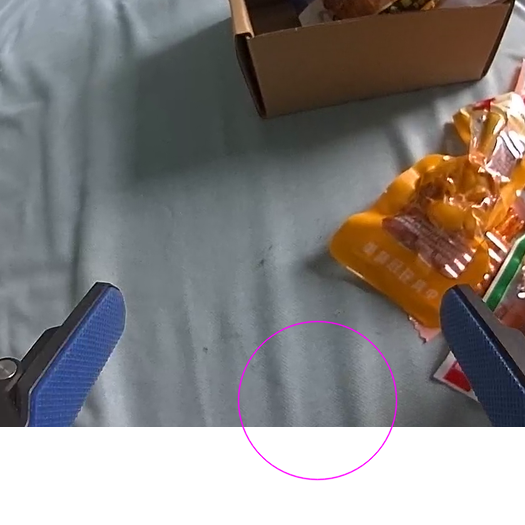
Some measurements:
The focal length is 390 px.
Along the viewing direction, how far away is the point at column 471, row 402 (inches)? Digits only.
6.6
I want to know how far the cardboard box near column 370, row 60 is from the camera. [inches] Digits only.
8.5
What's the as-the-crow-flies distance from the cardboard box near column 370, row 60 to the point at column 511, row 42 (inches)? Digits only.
6.1
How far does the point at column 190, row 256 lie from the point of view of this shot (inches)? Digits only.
9.1
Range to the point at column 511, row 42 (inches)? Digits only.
9.9
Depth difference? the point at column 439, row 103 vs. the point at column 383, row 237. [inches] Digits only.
1.9
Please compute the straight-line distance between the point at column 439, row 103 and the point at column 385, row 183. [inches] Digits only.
3.1
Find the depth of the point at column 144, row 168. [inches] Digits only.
10.3
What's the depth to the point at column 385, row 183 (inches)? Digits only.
9.0
